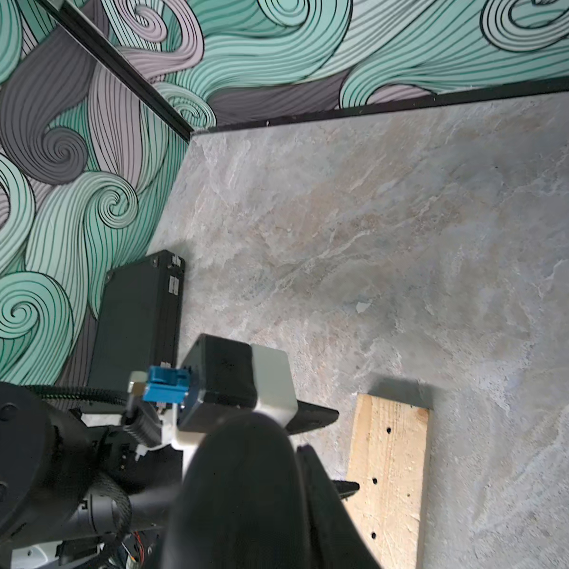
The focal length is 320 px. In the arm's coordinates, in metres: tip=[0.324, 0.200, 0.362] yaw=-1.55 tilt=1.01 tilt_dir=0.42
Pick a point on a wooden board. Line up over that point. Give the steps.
Wooden board: pixel (390, 423)
Going straight down, the gripper lands at: (410, 447)
Gap right in the picture ~ -0.016 m
Gap up in the picture ~ 0.023 m
Picture right, in the arm's axes = (cos(yaw), sin(yaw)) = (cos(-1.55), sin(-1.55)) = (0.021, -1.000)
Picture up, in the arm's axes = (-sin(yaw), cos(yaw)) = (1.000, 0.021)
Move = gap right * picture right + gap up * picture up = -0.016 * (0.021, -1.000) + 0.023 * (1.000, 0.021) = (0.023, 0.016) m
Target = tip + move = (0.324, 0.200) + (0.023, 0.016) = (0.347, 0.216) m
Distance to move = sqrt(0.023**2 + 0.016**2) = 0.028 m
Already lined up (within 0.02 m)? 0.028 >= 0.02, so no
